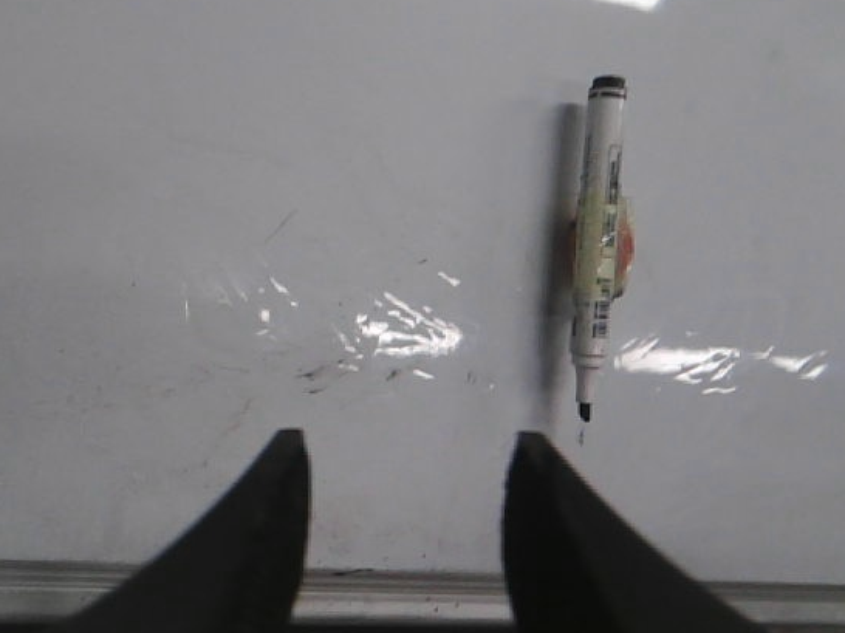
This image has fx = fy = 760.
the marker left/right from fingers	3 in right
the marker forward separation from fingertips along the gripper's pointing direction	7 in
